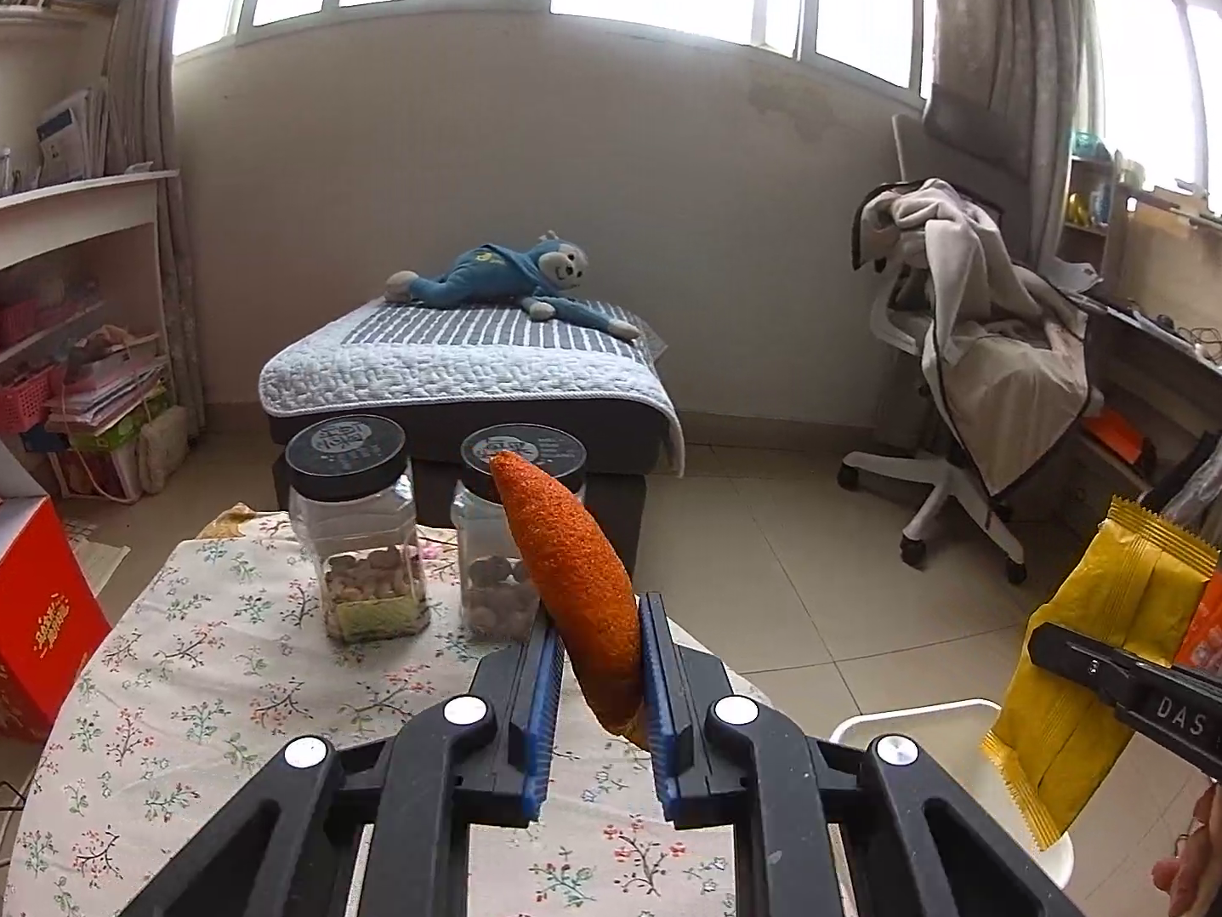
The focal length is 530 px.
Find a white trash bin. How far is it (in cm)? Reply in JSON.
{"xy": [909, 720], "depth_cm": 36.3}
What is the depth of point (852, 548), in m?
1.033
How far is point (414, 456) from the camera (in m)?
0.650
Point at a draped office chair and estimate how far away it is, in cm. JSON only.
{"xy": [977, 362], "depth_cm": 74.5}
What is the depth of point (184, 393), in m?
1.007
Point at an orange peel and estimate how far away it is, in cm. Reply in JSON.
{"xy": [570, 576], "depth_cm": 10.5}
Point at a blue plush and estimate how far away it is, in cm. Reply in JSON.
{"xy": [491, 277], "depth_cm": 85.3}
